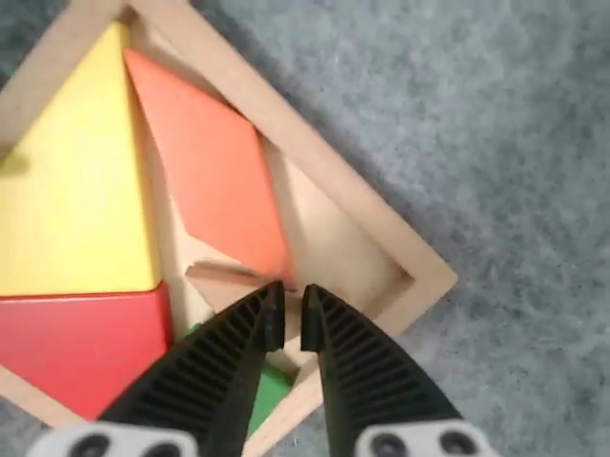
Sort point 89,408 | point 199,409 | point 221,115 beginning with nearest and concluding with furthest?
point 199,409 < point 221,115 < point 89,408

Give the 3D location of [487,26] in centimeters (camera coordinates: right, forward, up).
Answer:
(4.5, 11.3, 5.3)

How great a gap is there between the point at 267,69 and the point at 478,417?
134 mm

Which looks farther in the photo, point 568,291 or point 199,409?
point 568,291

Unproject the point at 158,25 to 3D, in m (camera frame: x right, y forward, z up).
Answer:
(-0.037, 0.101, 0.048)

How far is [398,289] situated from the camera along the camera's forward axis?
12.9 centimetres

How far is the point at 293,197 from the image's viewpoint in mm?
123

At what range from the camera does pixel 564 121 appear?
0.121m

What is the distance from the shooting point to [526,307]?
0.451 ft

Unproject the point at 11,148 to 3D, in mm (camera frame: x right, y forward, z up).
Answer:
(-75, 107, 20)

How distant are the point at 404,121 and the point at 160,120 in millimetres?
65

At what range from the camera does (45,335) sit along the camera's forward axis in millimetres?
122

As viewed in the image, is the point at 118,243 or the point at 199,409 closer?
the point at 199,409

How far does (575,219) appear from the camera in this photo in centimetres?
13.0

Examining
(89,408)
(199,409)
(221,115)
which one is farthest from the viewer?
(89,408)

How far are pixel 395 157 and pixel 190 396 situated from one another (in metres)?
0.080

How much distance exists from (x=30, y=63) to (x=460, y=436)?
0.123m

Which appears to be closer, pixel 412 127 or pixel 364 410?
pixel 364 410

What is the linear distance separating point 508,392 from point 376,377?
0.082 m

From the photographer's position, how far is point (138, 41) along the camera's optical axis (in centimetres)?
10.7

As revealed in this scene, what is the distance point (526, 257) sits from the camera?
132 millimetres

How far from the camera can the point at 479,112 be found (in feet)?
0.392

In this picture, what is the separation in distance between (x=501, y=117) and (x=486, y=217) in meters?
0.029
